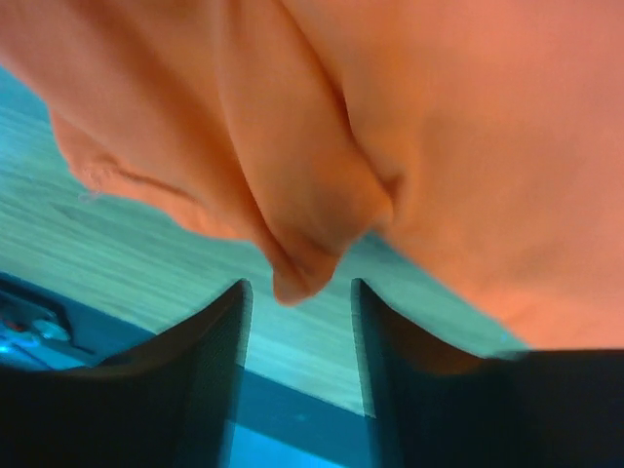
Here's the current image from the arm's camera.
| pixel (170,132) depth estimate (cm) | 12 |
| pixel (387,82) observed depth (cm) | 10 |
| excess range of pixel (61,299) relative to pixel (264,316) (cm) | 7 |
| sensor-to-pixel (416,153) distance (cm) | 11 |
